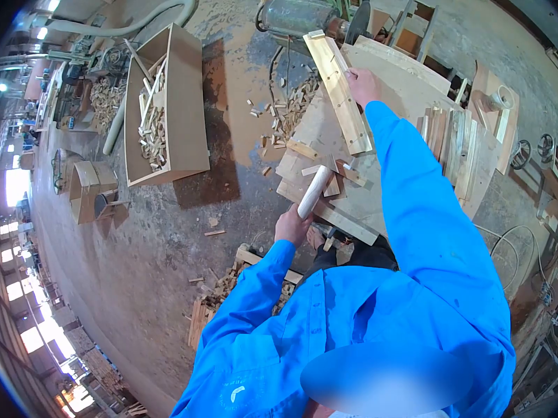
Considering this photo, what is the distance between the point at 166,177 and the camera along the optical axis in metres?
1.824

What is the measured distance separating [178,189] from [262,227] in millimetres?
879

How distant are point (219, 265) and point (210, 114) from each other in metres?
1.285

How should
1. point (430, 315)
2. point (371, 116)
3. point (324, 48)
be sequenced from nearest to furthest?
point (430, 315)
point (371, 116)
point (324, 48)

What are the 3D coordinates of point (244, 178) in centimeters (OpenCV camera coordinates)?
(-25.8, -23.0, 160.3)

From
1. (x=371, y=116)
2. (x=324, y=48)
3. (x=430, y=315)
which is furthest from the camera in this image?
(x=324, y=48)

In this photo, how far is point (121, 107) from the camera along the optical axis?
183.7 cm

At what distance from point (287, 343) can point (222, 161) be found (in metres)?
1.531

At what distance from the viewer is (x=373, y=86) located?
43.4 cm

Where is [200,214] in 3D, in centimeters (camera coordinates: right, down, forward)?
(-67.2, 4.3, 175.2)

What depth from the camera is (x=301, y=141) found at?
59.0 cm

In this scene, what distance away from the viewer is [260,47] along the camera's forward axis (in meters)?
1.415

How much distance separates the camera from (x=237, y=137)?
5.178 ft

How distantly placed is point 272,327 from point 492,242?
6.074 feet

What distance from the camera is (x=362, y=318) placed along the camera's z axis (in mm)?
238

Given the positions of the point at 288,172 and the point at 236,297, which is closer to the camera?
the point at 236,297

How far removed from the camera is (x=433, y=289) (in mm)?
177

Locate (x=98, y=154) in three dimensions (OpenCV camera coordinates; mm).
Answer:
(-2771, -829, 2342)

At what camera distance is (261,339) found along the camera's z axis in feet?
0.813

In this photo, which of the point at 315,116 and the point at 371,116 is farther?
the point at 315,116

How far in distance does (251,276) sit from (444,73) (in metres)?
1.259

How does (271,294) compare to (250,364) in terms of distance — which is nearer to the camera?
(250,364)

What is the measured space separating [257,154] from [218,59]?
1.027 m
